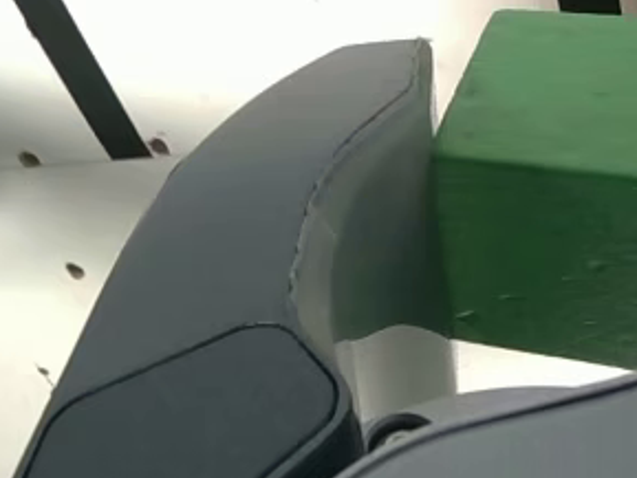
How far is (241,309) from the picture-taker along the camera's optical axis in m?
0.079

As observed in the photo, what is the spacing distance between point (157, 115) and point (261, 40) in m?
0.061

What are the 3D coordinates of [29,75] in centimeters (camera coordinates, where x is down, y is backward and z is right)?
(-6.3, -33.8, -10.9)

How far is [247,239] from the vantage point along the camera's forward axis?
8.6 cm

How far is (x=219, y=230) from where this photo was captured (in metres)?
0.088

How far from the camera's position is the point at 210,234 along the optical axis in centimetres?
8.8

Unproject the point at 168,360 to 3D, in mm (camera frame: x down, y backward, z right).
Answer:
(10, -77, -12)

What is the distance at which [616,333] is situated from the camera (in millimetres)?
114

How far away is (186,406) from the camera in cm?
7.3

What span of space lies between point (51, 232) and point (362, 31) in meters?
0.196

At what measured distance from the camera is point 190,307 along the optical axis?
0.081 meters

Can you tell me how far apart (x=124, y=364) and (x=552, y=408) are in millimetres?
37

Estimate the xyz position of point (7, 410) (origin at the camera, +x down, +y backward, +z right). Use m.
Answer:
(0.098, -0.545, -0.179)

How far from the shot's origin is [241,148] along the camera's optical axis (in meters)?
0.097

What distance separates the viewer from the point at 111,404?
7.5 cm

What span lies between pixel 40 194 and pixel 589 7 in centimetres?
25.1
